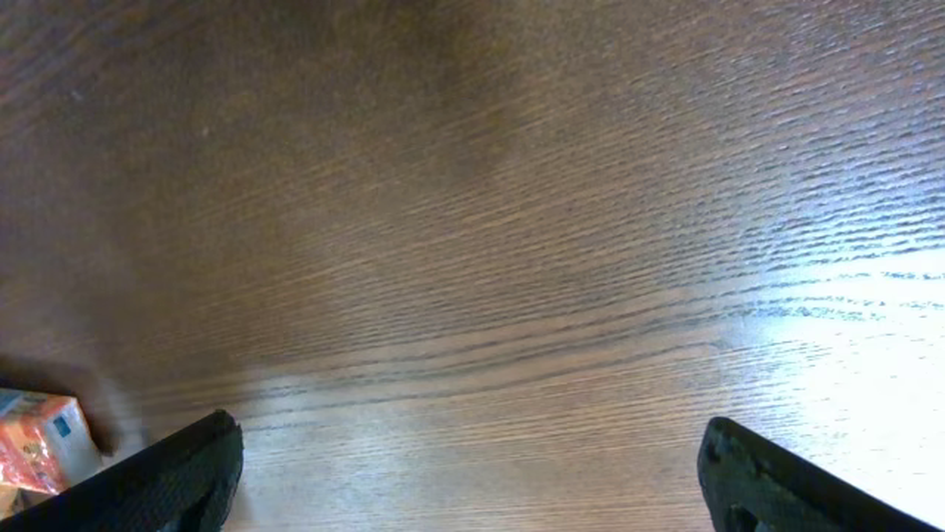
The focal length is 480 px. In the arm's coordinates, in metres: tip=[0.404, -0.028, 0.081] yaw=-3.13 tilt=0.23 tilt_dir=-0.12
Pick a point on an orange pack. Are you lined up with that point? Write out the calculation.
Orange pack: pixel (50, 457)
Spot straight below the gripper: (524, 268)
Error right in the picture ≈ -0.249 m
Error up in the picture ≈ -0.128 m
Picture right, in the arm's axes = (cos(yaw), sin(yaw)) = (cos(-3.13), sin(-3.13)) = (-1.000, -0.012)
Picture up, in the arm's axes = (-sin(yaw), cos(yaw)) = (0.012, -1.000)
Move = error right × picture right + error up × picture up = -0.249 × (-1.000, -0.012) + (-0.128) × (0.012, -1.000) = (0.247, 0.131) m
Target = tip + move = (0.404, -0.028) + (0.247, 0.131) = (0.651, 0.103) m
Length of the move = √(0.247² + 0.131²) = 0.280 m
Lined up (within 0.02 m)? 0.280 ≥ 0.02, so no
